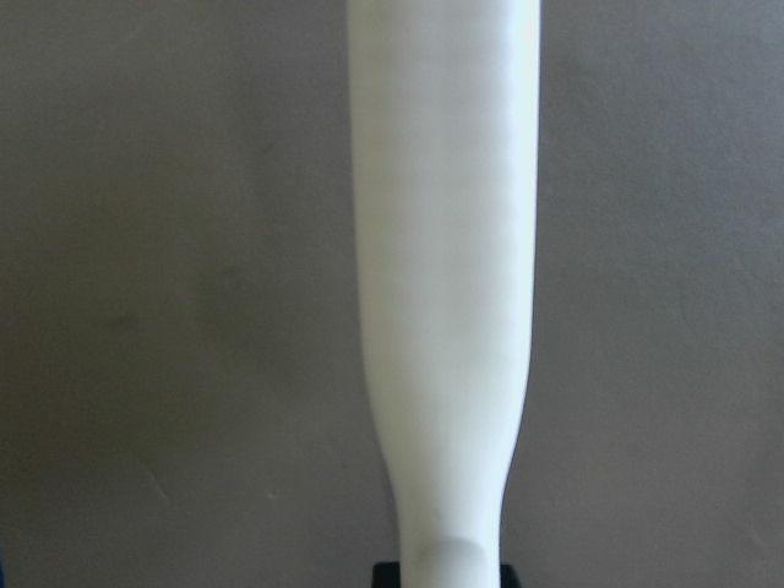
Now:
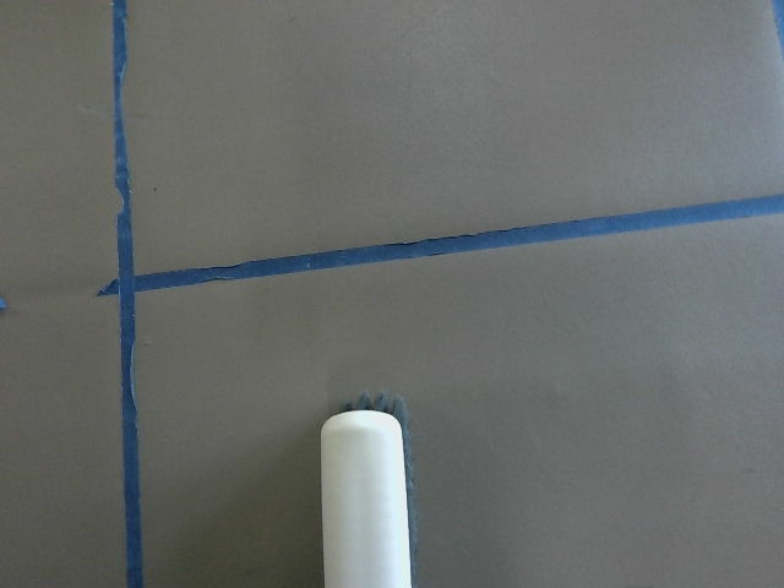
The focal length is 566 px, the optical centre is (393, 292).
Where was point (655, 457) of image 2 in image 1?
[720, 164]
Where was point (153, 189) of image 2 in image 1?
out of view
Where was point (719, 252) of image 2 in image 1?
out of view
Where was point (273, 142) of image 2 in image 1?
out of view
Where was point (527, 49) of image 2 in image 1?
out of view
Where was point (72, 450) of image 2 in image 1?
out of view
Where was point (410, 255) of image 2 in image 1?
out of view
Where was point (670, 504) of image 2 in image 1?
[731, 232]
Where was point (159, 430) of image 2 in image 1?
out of view
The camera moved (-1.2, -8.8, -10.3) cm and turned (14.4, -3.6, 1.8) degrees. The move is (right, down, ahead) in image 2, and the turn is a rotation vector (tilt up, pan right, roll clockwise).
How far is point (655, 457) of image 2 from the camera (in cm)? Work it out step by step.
In image 1: (720, 164)
Lens distortion: small
Without the rotation = (720, 164) rotated by (-14.4, 3.6, -1.8) degrees = (757, 295)
Parallax in y = 295 - 457 = -162 px
Pixels from centre = 295 - 292 = 3 px
Depth = (focal length * move down - pixels from centre * move ahead) / parallax = (566 * (-8.8) - 3 * (-10.3)) / (-162) = (-4980.8 - (-30.9)) / (-162) = -4949.9 / (-162) = 30.6 cm
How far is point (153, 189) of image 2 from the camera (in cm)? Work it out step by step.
In image 1: out of view, so can't triangulate
Estimated depth: about 35.5 cm
